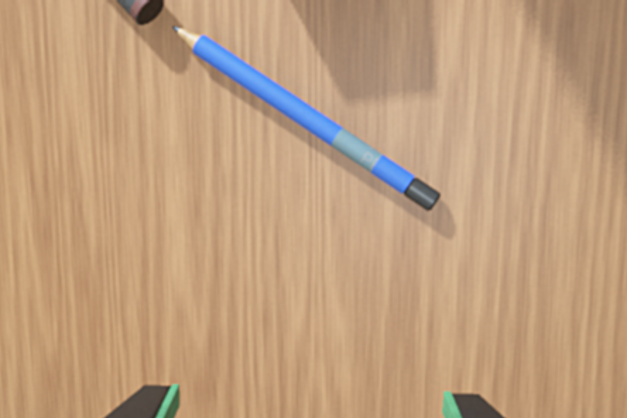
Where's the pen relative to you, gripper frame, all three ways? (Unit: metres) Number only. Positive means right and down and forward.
+0.00, -0.06, +0.11
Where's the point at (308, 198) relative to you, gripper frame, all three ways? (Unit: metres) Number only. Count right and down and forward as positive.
+0.00, -0.03, +0.11
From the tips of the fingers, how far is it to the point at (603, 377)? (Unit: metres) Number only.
0.14
